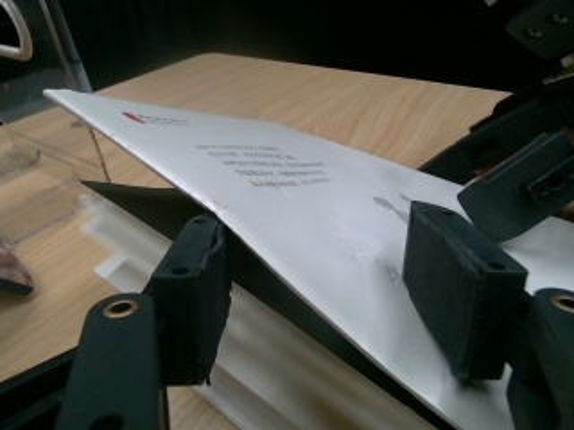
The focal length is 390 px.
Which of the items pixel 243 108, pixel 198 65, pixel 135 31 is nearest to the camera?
pixel 243 108

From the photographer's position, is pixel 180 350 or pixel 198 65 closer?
pixel 180 350

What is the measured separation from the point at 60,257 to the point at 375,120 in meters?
0.282

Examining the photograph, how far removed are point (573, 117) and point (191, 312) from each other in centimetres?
19.6

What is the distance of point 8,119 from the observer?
0.319 meters

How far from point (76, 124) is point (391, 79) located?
347 millimetres

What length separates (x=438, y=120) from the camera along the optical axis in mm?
361

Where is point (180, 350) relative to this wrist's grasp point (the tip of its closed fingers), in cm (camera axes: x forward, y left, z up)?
(-4.2, 2.8, -1.7)

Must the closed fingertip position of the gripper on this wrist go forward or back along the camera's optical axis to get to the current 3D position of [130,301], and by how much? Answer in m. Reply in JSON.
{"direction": "back", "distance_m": 0.048}

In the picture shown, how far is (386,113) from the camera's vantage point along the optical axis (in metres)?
0.380

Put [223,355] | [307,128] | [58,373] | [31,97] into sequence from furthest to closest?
[307,128] > [31,97] > [223,355] > [58,373]

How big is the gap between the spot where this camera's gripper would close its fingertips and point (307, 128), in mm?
265

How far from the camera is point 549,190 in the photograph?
0.435ft

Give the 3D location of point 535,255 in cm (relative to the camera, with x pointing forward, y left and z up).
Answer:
(16.4, -10.4, -1.7)

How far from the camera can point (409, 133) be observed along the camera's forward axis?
34.1 cm

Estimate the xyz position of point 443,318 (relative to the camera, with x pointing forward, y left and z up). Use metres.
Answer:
(0.079, -0.032, -0.021)

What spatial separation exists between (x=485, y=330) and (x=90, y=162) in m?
0.278

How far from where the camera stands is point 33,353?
0.178 metres

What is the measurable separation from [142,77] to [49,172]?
25.7 cm

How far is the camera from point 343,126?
0.360 metres

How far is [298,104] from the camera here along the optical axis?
0.410 m

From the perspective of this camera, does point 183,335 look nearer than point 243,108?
Yes

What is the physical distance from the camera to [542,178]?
0.429 ft

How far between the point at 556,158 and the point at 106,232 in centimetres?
24.2

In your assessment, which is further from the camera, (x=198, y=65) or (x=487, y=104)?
(x=198, y=65)

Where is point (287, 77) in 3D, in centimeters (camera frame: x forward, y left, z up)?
(48.7, -0.1, 17.2)

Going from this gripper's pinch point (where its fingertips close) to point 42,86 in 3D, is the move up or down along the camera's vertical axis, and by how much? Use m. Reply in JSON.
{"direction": "up", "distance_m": 0.095}
